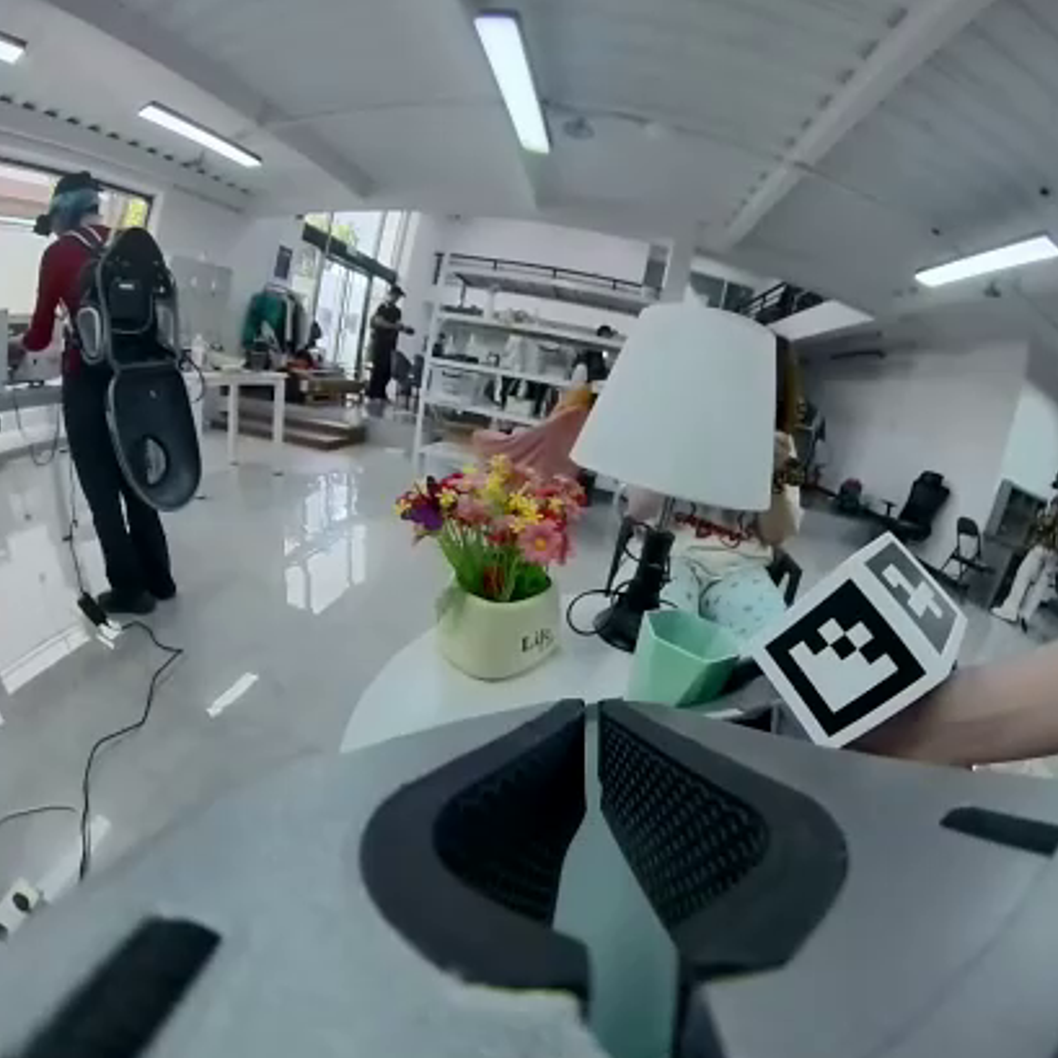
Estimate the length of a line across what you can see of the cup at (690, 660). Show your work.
Physical span ~ 6.5 cm
Endpoints: (636, 651), (735, 668)
Span in the image = sqrt((735 - 636)**2 + (668 - 651)**2) = 100 px
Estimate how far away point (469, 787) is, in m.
0.07
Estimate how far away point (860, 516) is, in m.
4.46
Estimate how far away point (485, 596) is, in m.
0.34
